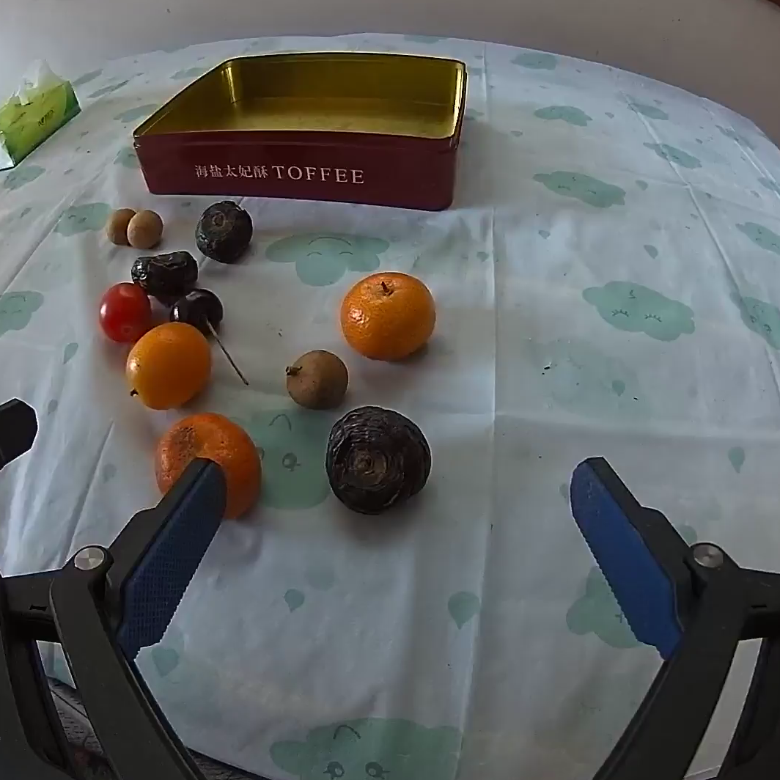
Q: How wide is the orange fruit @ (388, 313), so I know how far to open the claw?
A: approximately 0.041 metres
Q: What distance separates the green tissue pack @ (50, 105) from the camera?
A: approximately 0.381 metres
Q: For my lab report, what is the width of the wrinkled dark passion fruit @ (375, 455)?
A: approximately 0.037 metres
